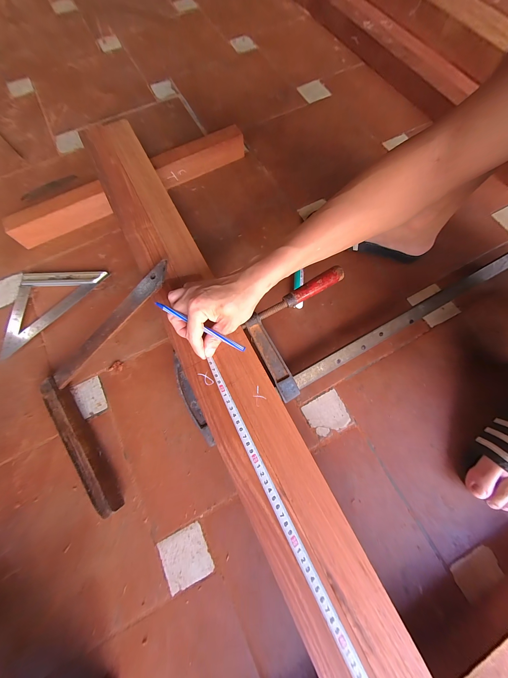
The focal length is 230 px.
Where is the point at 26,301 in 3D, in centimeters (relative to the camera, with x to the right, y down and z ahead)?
(-47.3, -7.8, 48.0)

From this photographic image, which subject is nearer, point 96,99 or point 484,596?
point 484,596

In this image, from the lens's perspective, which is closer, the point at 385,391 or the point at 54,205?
the point at 385,391

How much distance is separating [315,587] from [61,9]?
5.248 ft

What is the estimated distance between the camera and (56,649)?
322 millimetres

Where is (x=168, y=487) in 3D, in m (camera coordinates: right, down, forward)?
(-0.141, 0.243, 0.379)

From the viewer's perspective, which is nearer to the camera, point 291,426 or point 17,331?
point 291,426

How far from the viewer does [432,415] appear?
1.350 feet

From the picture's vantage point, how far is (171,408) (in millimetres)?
420

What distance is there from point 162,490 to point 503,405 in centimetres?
60.2

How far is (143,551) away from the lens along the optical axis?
35.4 centimetres

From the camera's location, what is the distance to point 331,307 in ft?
1.546

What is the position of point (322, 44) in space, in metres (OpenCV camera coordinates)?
(0.219, -0.942, 0.738)

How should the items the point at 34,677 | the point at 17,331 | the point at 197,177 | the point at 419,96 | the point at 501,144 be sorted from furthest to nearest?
the point at 419,96
the point at 197,177
the point at 17,331
the point at 34,677
the point at 501,144

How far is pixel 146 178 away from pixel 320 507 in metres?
0.615

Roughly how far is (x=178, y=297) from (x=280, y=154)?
0.547m

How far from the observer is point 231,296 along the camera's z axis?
285 millimetres

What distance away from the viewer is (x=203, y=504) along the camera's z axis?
14.68 inches

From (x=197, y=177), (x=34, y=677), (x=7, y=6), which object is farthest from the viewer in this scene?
(x=7, y=6)

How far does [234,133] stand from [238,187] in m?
0.116

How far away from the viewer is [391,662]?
0.781 feet

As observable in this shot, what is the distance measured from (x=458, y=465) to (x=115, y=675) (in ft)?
1.922

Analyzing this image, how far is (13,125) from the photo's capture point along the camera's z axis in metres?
0.616
